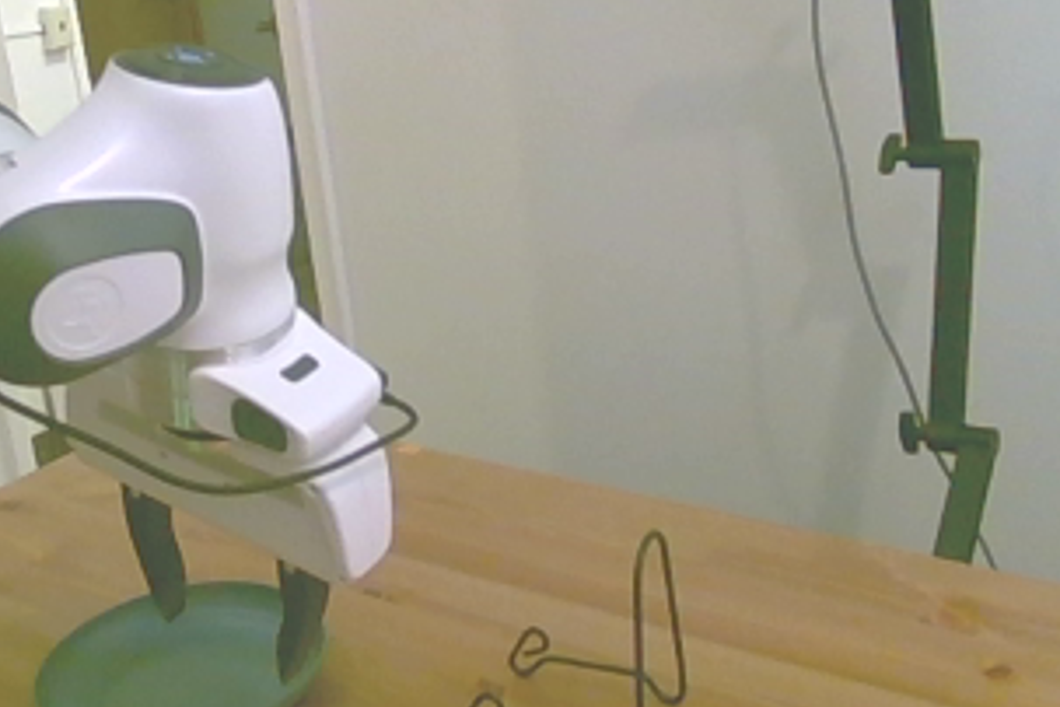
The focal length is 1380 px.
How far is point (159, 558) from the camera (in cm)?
77.8
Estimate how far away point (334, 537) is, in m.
0.669
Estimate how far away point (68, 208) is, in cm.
56.8
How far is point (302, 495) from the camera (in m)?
0.678
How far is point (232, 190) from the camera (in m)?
0.613
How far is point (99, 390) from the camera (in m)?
0.736
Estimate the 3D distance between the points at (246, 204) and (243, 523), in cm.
18.4
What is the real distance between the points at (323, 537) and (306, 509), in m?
0.016
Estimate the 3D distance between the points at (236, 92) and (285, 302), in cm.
11.4
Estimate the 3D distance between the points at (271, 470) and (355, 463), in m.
0.048
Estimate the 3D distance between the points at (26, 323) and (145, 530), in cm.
24.9
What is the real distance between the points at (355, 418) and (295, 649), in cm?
16.4
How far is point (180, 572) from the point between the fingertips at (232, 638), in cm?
4.8
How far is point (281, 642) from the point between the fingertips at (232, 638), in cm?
5.5
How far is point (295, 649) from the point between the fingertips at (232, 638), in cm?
5.8
